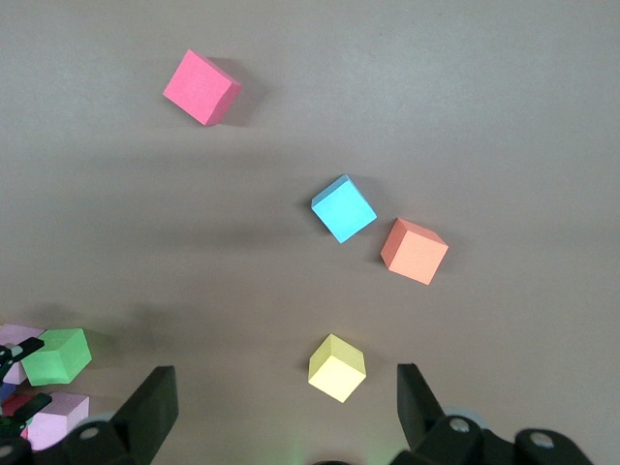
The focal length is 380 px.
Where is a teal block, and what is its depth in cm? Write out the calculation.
Position in the image: (341, 205)
Edge pixels: (324, 223), (362, 194)
Size in pixels = √((362 − 324)² + (223 − 194)²) = 48 px
Real size ≈ 5.9 cm
Depth = focal length × real size / size in pixels = 380 × 5.9 / 48 = 46.7 cm
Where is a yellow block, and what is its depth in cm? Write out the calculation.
Position in the image: (336, 372)
Edge pixels: (314, 354), (360, 382)
Size in pixels = √((360 − 314)² + (382 − 354)²) = 54 px
Real size ≈ 8.2 cm
Depth = focal length × real size / size in pixels = 380 × 8.2 / 54 = 57.7 cm
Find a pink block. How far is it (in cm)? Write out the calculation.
Position in the image: (199, 87)
Edge pixels: (186, 112), (216, 66)
Size in pixels = √((216 − 186)² + (112 − 66)²) = 55 px
Real size ≈ 6.3 cm
Depth = focal length × real size / size in pixels = 380 × 6.3 / 55 = 43.5 cm
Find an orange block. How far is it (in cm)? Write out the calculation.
Position in the image: (414, 251)
Edge pixels: (387, 240), (438, 263)
Size in pixels = √((438 − 387)² + (263 − 240)²) = 56 px
Real size ≈ 7.5 cm
Depth = focal length × real size / size in pixels = 380 × 7.5 / 56 = 50.9 cm
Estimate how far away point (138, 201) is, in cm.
53.4
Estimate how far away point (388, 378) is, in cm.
61.1
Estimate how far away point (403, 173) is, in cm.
51.2
